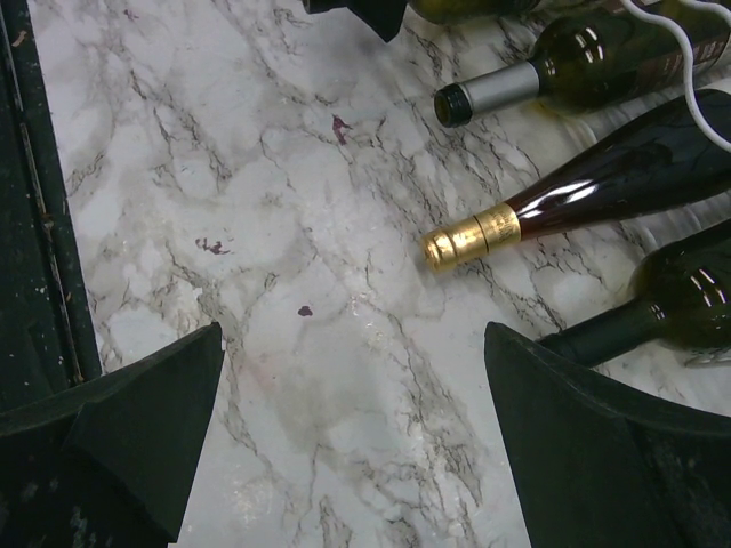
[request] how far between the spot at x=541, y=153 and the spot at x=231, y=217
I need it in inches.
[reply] About 9.8 inches
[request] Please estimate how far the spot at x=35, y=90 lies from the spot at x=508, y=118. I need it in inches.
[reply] About 14.9 inches
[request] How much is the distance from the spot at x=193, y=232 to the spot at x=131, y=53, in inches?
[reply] About 6.6 inches
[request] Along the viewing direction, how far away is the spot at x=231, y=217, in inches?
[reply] About 12.9 inches
